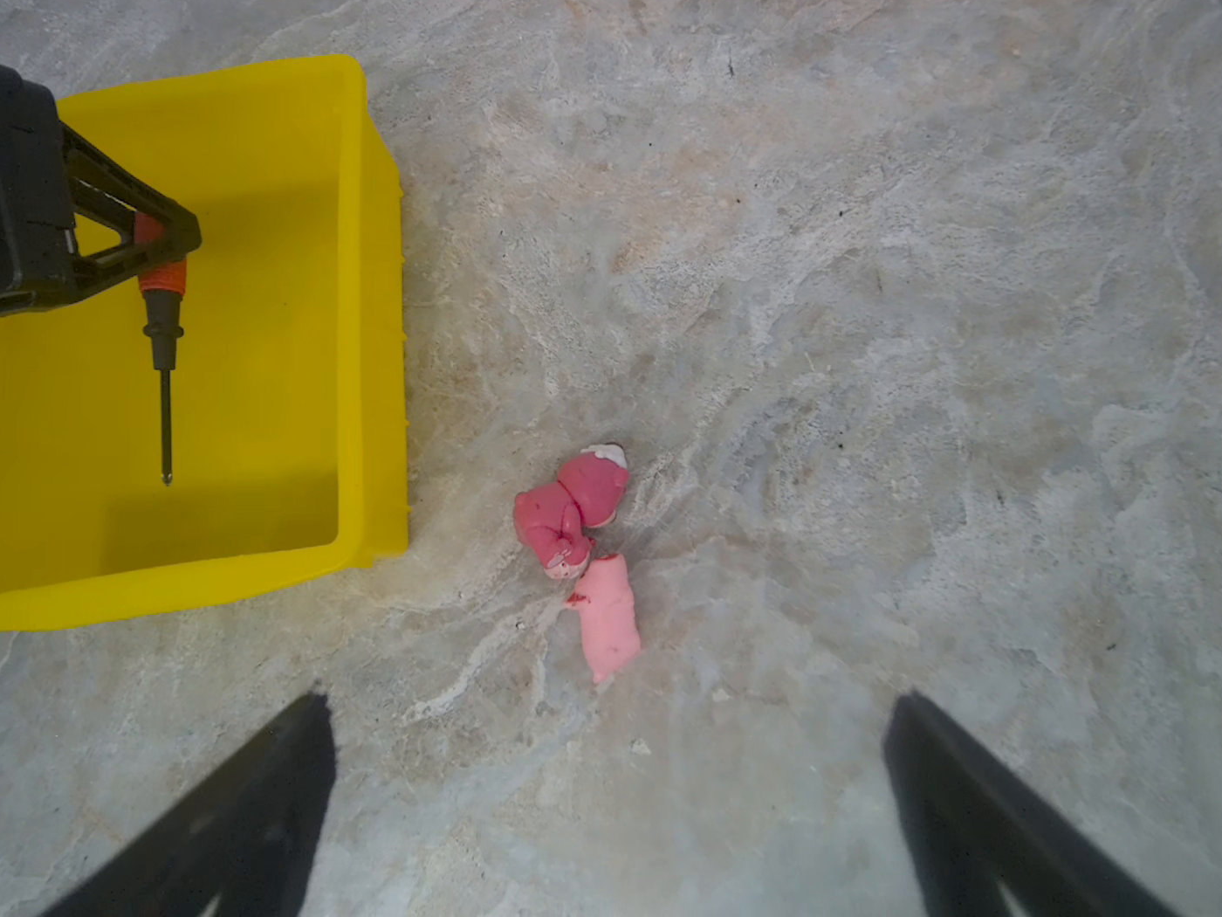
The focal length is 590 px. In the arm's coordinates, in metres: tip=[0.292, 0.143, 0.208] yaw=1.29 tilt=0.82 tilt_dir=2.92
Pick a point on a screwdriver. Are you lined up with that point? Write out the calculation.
Screwdriver: at (165, 341)
Spot straight below the gripper: (640, 657)
Offset right in the picture ≈ -0.211 m
Offset up in the picture ≈ 0.129 m
Picture right, in the arm's axes = (cos(yaw), sin(yaw)) = (cos(1.29), sin(1.29)) = (0.277, 0.961)
Picture up, in the arm's axes = (-sin(yaw), cos(yaw)) = (-0.961, 0.277)
Move = offset right × picture right + offset up × picture up = -0.211 × (0.277, 0.961) + 0.129 × (-0.961, 0.277) = (-0.182, -0.167) m
Goal = tip + move = (0.292, 0.143) + (-0.182, -0.167) = (0.110, -0.024) m
Distance to move = √((-0.182)² + (-0.167)²) = 0.247 m
Lined up (within 0.02 m)? 0.247 ≥ 0.02, so no
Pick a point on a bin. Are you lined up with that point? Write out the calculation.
Bin: at (373, 324)
Spot straight below the gripper: (640, 657)
Offset right in the picture ≈ -0.120 m
Offset up in the picture ≈ 0.137 m
Picture right, in the arm's axes = (cos(yaw), sin(yaw)) = (cos(1.29), sin(1.29)) = (0.277, 0.961)
Picture up, in the arm's axes = (-sin(yaw), cos(yaw)) = (-0.961, 0.277)
Move = offset right × picture right + offset up × picture up = -0.120 × (0.277, 0.961) + 0.137 × (-0.961, 0.277) = (-0.165, -0.077) m
Goal = tip + move = (0.292, 0.143) + (-0.165, -0.077) = (0.127, 0.066) m
Distance to move = √((-0.165)² + (-0.077)²) = 0.182 m
Lined up (within 0.02 m)? 0.182 ≥ 0.02, so no
